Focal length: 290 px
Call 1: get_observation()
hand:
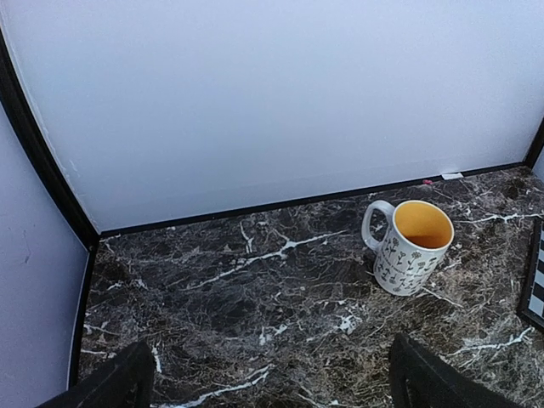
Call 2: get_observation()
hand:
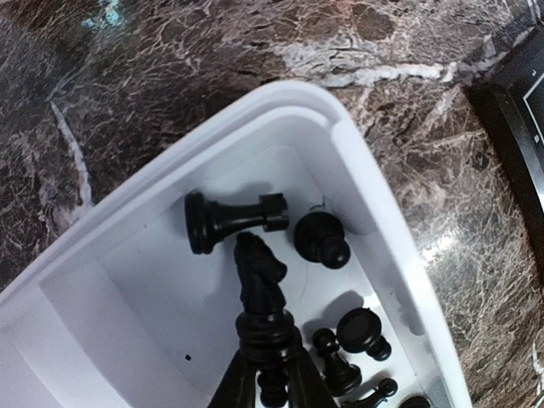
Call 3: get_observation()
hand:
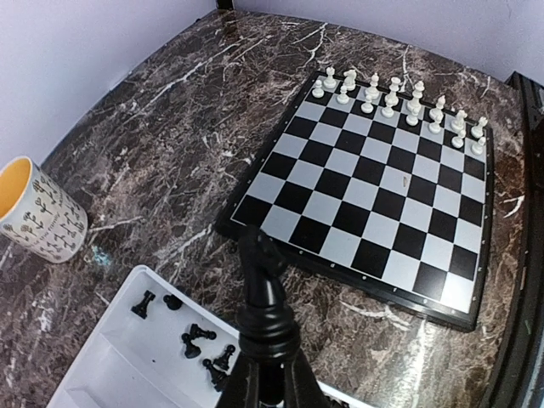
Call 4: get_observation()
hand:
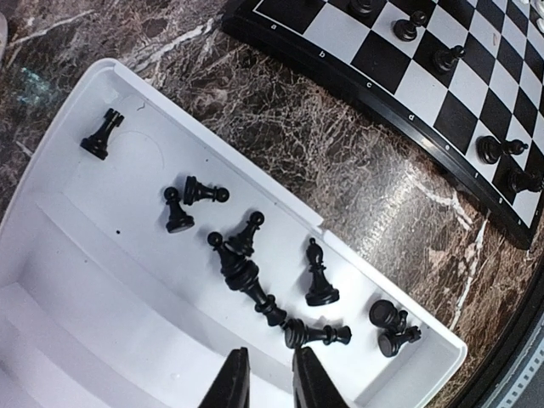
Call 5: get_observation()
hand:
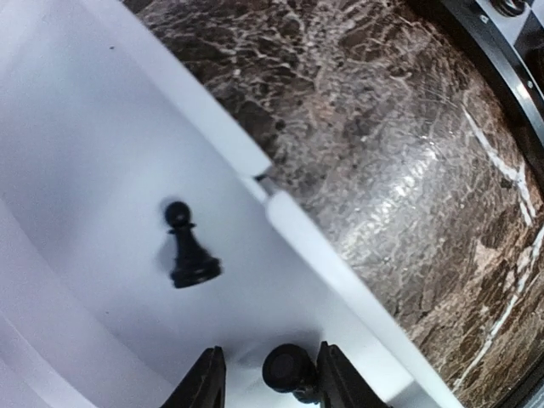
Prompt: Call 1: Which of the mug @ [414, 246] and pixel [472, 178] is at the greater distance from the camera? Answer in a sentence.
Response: It's pixel [472, 178].

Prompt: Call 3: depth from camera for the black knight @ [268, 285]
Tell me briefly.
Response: About 3.1 in.

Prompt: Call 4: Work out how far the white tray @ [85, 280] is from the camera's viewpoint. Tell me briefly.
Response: Depth: 6.2 in.

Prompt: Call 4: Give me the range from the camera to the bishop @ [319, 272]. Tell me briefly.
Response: Roughly 6.1 in.

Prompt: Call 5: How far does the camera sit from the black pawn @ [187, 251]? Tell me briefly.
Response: Depth: 3.5 in.

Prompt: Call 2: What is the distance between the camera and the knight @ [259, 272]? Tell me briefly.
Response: Close to 3.2 in.

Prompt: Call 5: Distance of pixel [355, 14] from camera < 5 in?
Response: yes

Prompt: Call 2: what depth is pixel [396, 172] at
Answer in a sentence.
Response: It's 3.7 in away.

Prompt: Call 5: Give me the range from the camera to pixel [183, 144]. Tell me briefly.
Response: Approximately 3.3 in.

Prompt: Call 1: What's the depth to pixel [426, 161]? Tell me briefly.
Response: About 22.7 in.

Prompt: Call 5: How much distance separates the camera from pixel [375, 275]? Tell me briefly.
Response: Close to 3.9 in.

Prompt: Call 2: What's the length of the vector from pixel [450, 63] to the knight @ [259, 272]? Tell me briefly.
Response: Just about 4.2 in.

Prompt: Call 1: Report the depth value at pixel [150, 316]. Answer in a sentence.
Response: Its depth is about 15.5 in.

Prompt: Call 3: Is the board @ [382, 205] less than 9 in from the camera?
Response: no

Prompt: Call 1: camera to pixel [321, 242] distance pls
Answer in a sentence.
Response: I'd estimate 18.8 in.

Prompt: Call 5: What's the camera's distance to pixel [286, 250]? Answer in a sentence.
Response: Pixel [286, 250] sits about 3.6 in away.

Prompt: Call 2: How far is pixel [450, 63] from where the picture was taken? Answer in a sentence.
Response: That's 3.5 in.

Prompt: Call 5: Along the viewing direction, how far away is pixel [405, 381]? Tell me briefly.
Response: Estimated at 4.2 in.

